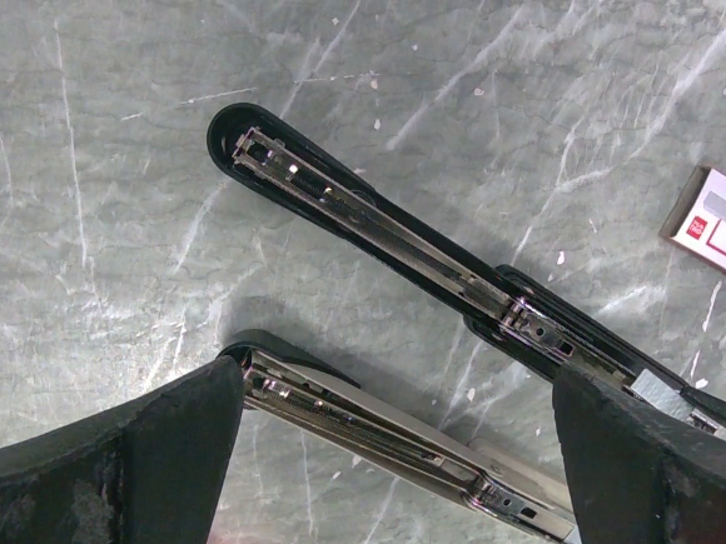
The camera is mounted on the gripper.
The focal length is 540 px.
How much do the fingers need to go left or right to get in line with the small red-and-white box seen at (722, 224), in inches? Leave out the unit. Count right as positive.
+6.3
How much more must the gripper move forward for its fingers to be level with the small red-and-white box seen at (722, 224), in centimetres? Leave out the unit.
12.5
